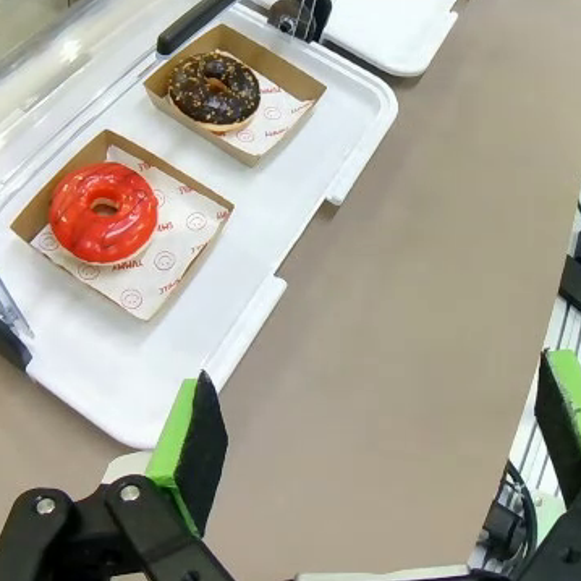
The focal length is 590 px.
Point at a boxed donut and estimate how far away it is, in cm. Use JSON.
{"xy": [288, 94], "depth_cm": 61.2}
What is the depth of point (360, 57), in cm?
67.0
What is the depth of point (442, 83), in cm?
70.8
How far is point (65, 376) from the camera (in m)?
0.393
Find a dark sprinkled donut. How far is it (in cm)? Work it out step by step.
Pixel: (214, 89)
Edges: (176, 68), (254, 110)
Size in pixels = √((254 − 176)² + (110 − 68)²) = 89 px
True size ≈ 8.9 cm
Distance = focal length × true size ÷ size in pixels = 590 × 8.9 ÷ 89 = 59.0 cm
